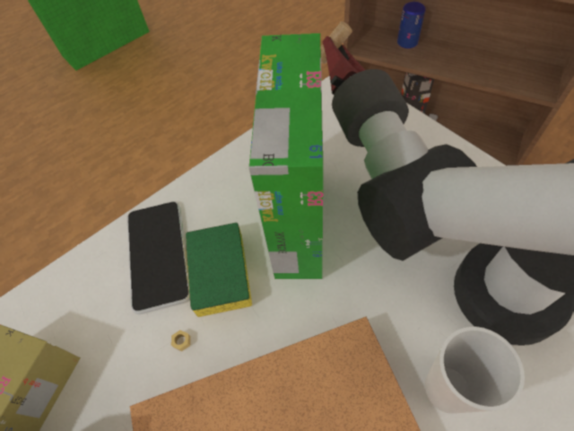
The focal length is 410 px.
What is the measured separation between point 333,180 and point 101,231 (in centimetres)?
32.4

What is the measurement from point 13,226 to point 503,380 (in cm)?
157.2

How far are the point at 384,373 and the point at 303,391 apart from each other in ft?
0.27

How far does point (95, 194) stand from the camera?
4.878 ft

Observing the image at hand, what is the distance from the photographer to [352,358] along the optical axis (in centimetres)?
42.0

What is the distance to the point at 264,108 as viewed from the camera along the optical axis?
0.35 m

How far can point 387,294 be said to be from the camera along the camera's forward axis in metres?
0.49

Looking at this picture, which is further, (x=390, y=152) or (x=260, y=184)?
(x=390, y=152)

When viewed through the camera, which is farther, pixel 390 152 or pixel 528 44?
pixel 528 44

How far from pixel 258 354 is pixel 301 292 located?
0.09 metres

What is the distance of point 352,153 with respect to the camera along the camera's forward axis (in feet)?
1.98

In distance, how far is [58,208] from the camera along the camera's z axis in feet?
4.80

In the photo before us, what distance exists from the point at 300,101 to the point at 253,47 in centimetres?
166.3

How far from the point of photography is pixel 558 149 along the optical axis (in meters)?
1.45

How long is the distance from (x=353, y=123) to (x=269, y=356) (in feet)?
0.89

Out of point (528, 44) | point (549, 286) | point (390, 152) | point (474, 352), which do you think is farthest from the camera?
point (528, 44)

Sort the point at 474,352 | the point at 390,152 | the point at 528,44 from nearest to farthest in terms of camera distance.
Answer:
the point at 474,352
the point at 390,152
the point at 528,44

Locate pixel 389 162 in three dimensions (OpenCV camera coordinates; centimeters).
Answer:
(10.6, -5.4, 42.9)

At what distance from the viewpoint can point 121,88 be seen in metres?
1.78

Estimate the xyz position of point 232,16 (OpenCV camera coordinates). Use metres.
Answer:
(-0.263, -0.965, 2.008)

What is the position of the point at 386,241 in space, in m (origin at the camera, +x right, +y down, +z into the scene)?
(0.105, 0.027, 0.437)

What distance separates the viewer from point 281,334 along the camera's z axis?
1.541ft
